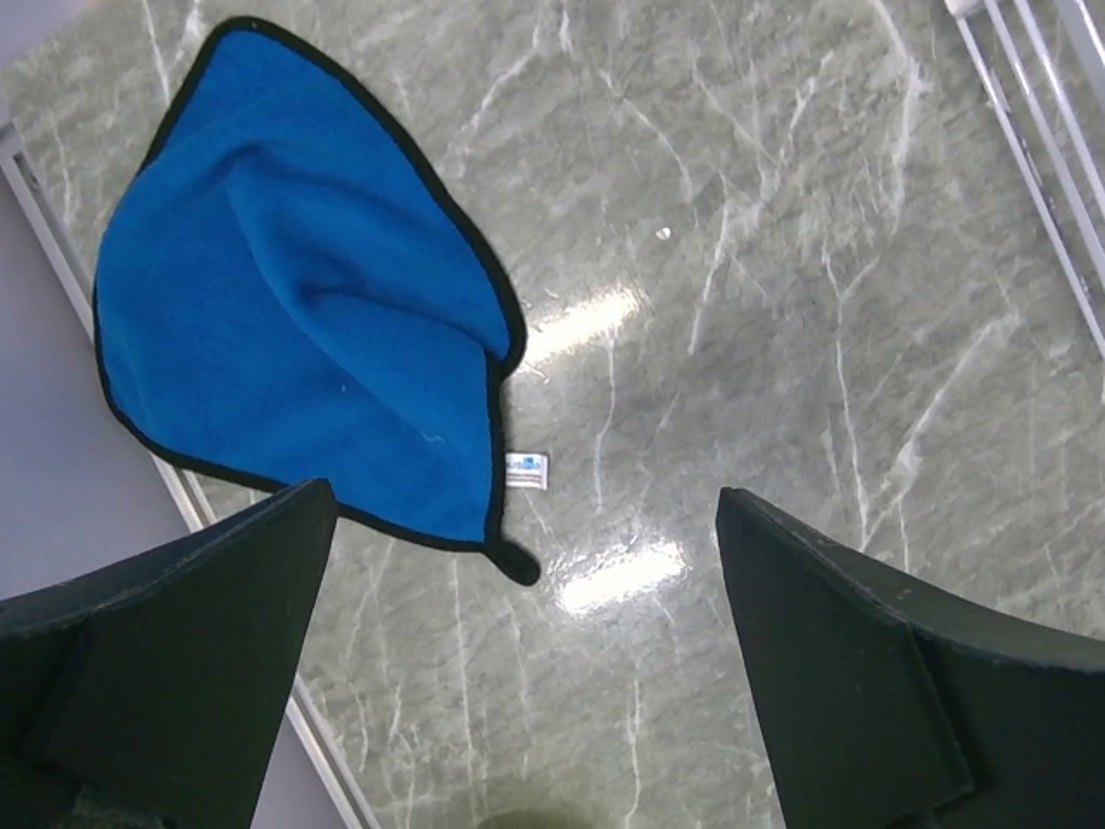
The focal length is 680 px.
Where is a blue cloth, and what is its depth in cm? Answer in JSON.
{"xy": [308, 318], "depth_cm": 35.4}
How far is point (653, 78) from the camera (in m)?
0.358
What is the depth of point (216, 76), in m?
0.383
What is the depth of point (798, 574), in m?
0.100
